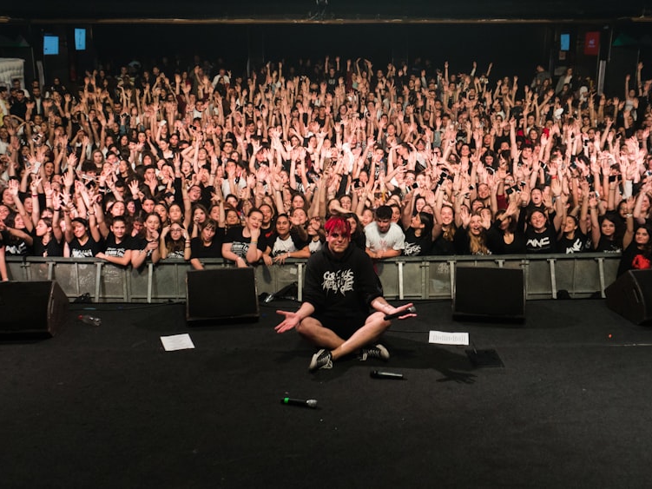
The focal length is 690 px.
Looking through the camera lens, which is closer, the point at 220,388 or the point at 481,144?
the point at 220,388

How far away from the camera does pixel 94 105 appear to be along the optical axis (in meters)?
13.2

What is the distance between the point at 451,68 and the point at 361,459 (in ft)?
50.8

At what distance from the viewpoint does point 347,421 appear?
490 cm

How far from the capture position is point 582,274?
7689mm

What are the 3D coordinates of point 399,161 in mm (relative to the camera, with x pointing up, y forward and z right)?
(1255, 10377, 1112)

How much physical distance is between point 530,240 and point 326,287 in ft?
10.0

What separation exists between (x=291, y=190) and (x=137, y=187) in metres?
2.15

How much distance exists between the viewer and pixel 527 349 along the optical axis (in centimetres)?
627

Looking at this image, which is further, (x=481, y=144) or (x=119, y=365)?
(x=481, y=144)

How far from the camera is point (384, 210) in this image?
24.7ft

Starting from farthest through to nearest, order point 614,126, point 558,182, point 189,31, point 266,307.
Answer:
point 189,31 > point 614,126 > point 558,182 > point 266,307

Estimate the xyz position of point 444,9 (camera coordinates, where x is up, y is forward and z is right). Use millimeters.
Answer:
(5710, 16713, 2889)

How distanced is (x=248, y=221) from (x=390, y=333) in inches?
80.7

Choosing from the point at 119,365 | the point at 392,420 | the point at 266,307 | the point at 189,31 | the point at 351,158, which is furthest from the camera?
the point at 189,31

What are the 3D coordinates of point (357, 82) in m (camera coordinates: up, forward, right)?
(3.32, 14.16, 0.64)

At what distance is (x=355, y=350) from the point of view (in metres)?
5.93

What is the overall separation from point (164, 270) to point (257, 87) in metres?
9.50

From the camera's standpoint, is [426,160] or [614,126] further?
[614,126]

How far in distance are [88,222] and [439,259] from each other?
4.04 metres

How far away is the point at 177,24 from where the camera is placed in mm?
18022

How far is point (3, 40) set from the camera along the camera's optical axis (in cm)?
1690

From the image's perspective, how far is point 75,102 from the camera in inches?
548
